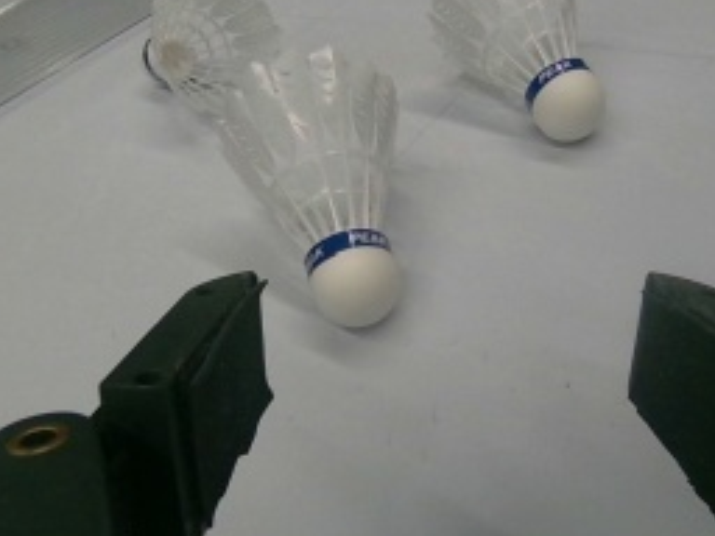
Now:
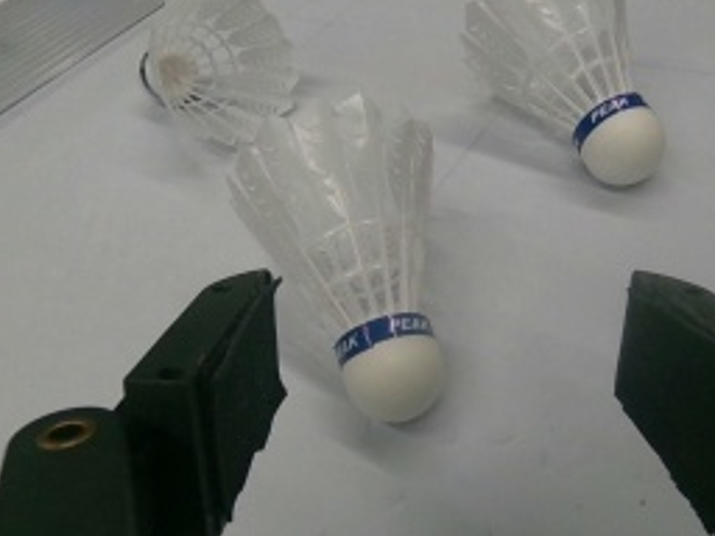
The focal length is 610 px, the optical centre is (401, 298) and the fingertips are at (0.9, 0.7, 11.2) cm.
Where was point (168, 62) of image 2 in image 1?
[169, 48]
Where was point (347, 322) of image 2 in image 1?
[315, 237]
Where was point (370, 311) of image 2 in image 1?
[334, 227]
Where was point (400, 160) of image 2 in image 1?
[365, 104]
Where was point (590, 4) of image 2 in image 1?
out of view
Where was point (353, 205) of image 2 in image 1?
[321, 139]
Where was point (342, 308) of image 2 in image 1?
[310, 226]
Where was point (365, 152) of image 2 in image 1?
[333, 95]
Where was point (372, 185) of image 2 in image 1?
[339, 123]
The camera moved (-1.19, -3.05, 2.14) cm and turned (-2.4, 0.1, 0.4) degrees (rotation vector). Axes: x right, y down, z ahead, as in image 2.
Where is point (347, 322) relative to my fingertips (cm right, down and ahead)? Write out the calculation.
In image 1: (315, 237)
Lens distortion: small
Corrected for the turn = (315, 237) rotated by (2.4, -0.1, -0.4) degrees = (313, 212)
Shift in y = 212 − 322 = -110 px
Pixels from centre = 212 − 298 = -86 px
Depth = (focal length × move down − pixels from centre × move ahead) / shift = (610 × (-3.05) − (-86) × 2.14) / (-110) = (-1860.5 − (-184.04)) / (-110) = -1676.46 / (-110) = 15.2 cm
Right of the camera = (x − centre x) × depth / focal length = (347 − 401) × 15.2 / 610 = -1.3 cm
Down from the camera = (y − centre y) × depth / focal length = (322 − 298) × 15.2 / 610 = 0.6 cm
Offset = (right, down, depth) − fingertips = (-1.3, 0.6, 15.2) − (0.9, 0.7, 11.2) = (-2.2, -0.1, 4.0) cm
Between the fingers? no
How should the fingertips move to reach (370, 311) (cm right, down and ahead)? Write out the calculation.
In image 1: (334, 227)
Lens distortion: small
Corrected for the turn = (334, 227) rotated by (2.4, -0.1, -0.4) degrees = (332, 201)
Shift in y = 201 − 311 = -110 px
Pixels from centre = 201 − 298 = -97 px
Depth = (focal length × move down − pixels from centre × move ahead) / shift = (610 × (-3.05) − (-97) × 2.14) / (-110) = (-1860.5 − (-207.58)) / (-110) = -1652.92 / (-110) = 15.0 cm
Right of the camera = (x − centre x) × depth / focal length = (370 − 401) × 15.0 / 610 = -0.8 cm
Down from the camera = (y − centre y) × depth / focal length = (311 − 298) × 15.0 / 610 = 0.3 cm
Offset = (right, down, depth) − fingertips = (-0.8, 0.3, 15.0) − (0.9, 0.7, 11.2) = (-1.7, -0.4, 3.8) cm
Between the fingers? no
